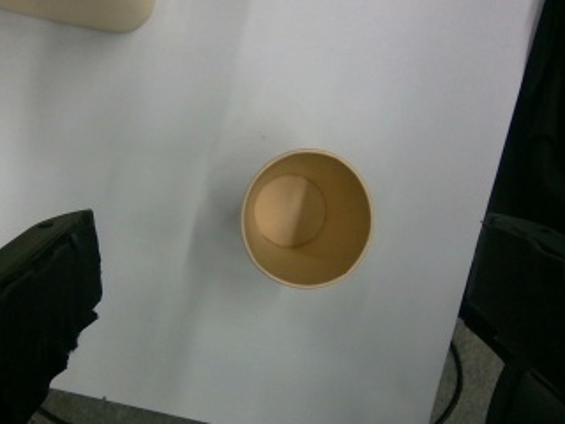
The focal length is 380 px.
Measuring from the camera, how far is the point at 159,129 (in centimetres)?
27.3

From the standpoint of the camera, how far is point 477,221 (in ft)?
1.002

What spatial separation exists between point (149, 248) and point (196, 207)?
0.047 metres

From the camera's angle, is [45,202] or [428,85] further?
[428,85]

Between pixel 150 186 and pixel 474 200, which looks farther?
pixel 474 200

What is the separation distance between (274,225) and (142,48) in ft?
0.524

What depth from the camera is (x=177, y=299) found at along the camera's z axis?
0.928ft

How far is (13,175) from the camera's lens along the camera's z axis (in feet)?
0.861

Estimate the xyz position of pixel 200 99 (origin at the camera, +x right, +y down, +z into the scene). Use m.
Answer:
(-0.060, -0.082, 0.275)

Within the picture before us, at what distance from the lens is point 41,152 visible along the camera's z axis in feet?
0.865

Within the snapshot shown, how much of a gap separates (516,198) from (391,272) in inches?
4.51

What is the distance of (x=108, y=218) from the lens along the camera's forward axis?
273 millimetres

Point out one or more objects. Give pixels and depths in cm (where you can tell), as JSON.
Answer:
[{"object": "bin", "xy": [76, 13]}, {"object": "cup", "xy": [308, 216], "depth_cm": 28.5}]

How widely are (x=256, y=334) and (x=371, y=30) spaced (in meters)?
0.242

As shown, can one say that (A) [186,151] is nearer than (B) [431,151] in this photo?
Yes

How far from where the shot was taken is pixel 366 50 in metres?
0.287

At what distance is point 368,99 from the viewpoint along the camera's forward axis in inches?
11.39

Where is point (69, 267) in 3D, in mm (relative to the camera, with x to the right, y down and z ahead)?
(-43, 11, 74)
